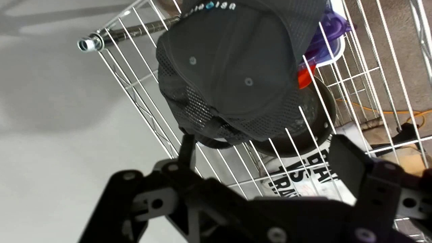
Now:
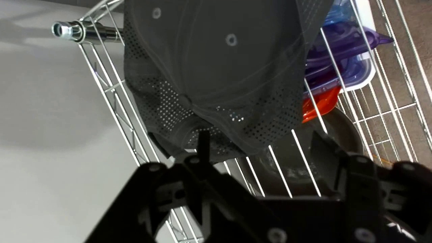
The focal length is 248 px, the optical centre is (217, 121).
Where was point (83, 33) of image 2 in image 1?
[102, 43]
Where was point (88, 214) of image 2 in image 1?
hidden
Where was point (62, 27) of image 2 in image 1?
[86, 42]
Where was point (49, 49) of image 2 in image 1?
[44, 35]
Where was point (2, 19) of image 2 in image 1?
out of view
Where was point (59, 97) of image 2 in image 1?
[65, 83]
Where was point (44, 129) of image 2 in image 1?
[60, 114]
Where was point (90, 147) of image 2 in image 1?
[102, 125]
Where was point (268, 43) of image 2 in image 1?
[261, 69]
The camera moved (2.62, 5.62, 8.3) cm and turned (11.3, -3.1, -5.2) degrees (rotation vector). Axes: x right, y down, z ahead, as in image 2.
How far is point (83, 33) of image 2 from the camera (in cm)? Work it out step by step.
Match in image 1: (102, 43)
Lens distortion: small
Corrected for the turn = (102, 43) rotated by (-11.3, 3.1, 5.2) degrees = (127, 87)
Disparity in y = 87 - 33 = 54 px
Pixels from centre = 87 - 121 = -34 px
Depth = (focal length · move down - pixels from centre · move ahead) / disparity = (248 · 5.62 - (-34) · 8.3) / 54 = (1393.76 - (-282.2)) / 54 = 1675.96 / 54 = 31.0 cm
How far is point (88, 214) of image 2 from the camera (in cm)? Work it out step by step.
Match in image 1: hidden, so can't triangulate
Estimated depth ≈ 55.8 cm
